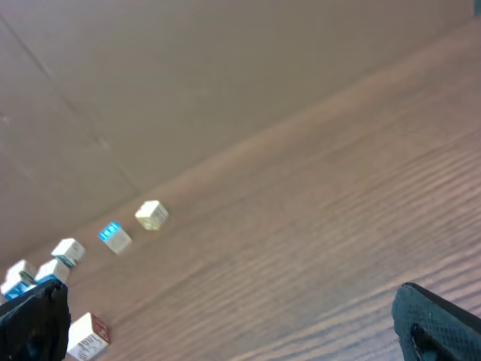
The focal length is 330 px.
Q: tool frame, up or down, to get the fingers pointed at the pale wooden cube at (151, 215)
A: down
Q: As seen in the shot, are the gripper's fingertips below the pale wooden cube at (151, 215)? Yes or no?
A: yes
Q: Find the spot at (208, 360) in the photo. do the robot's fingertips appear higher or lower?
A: higher
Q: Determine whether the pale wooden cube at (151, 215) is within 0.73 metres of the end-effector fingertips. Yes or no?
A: yes
